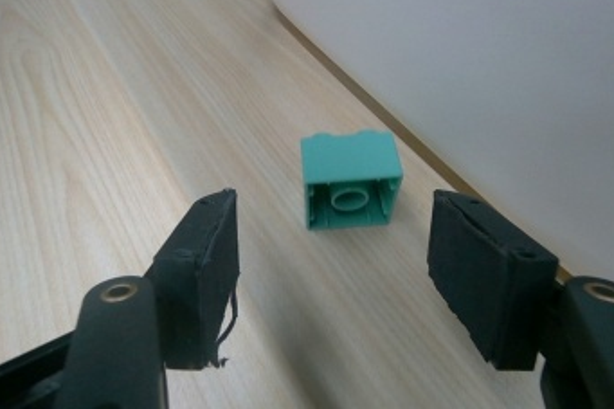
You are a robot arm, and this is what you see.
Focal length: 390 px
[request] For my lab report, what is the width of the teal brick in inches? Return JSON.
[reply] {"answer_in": 1.2}
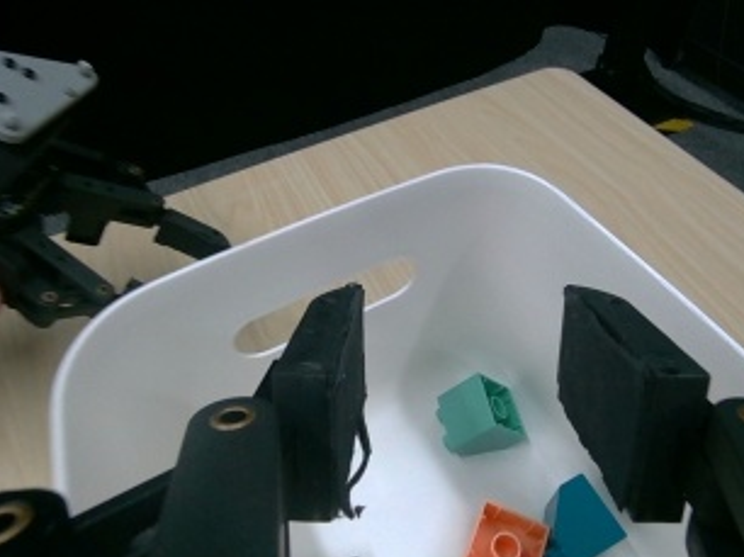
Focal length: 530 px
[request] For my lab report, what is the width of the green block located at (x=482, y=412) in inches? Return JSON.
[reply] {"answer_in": 1.6}
